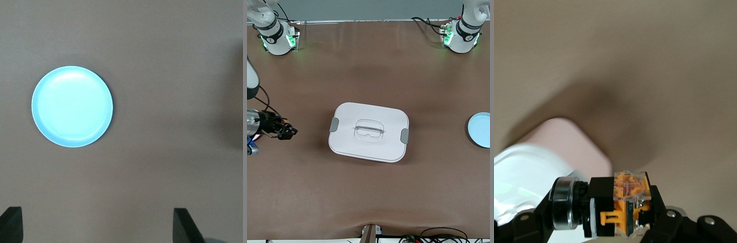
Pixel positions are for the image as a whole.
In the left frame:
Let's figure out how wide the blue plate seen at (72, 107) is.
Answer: approximately 188 mm
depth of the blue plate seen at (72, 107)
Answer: approximately 595 mm
